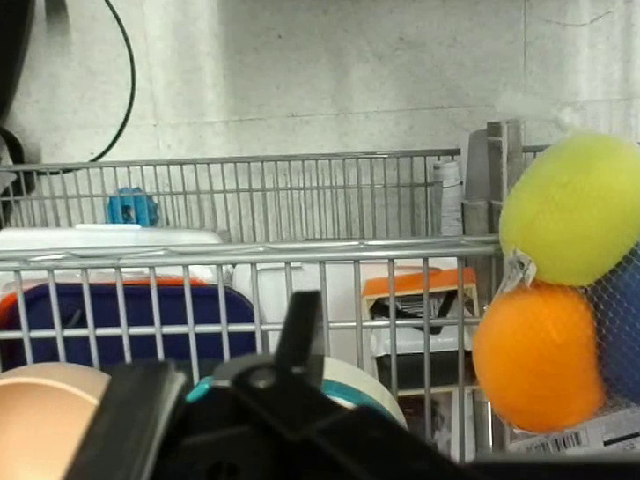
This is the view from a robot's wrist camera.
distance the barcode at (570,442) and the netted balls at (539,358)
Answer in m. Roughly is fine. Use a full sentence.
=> Taking depth into account, the barcode at (570,442) and the netted balls at (539,358) are 0.07 m apart.
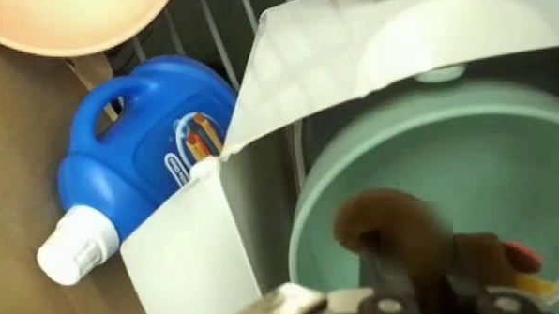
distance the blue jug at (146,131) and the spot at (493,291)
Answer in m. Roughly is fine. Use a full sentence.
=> Taking depth into account, the blue jug at (146,131) and the spot at (493,291) are 0.19 m apart.
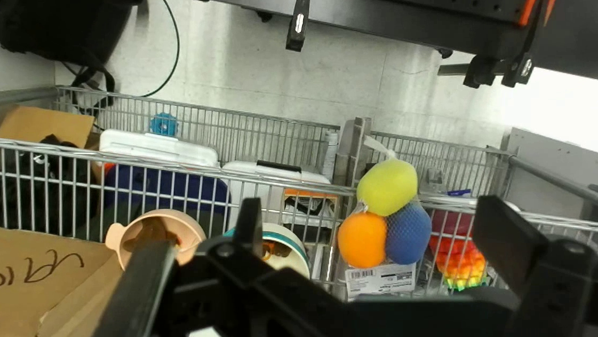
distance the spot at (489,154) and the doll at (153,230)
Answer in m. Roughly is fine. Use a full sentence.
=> Taking depth into account, the spot at (489,154) and the doll at (153,230) are 1.02 m apart.
